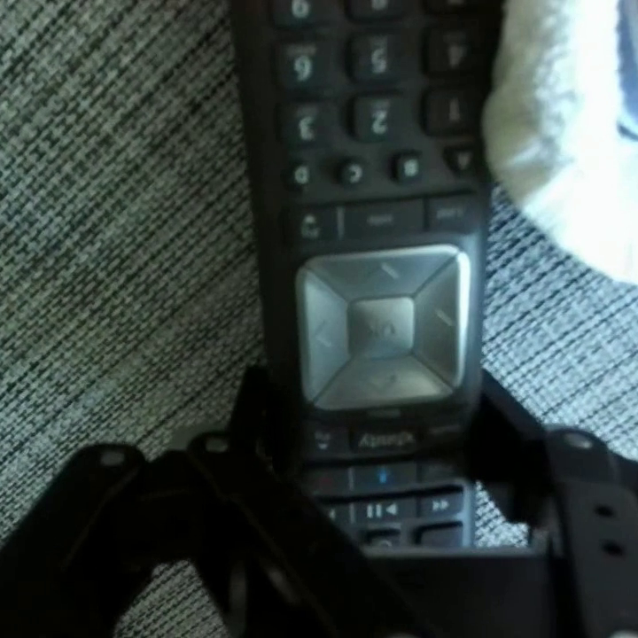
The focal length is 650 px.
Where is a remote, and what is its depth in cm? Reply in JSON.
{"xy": [361, 69], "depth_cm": 11.1}
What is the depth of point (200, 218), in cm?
15.2
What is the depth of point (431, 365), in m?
0.135
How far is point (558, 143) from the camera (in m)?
0.105
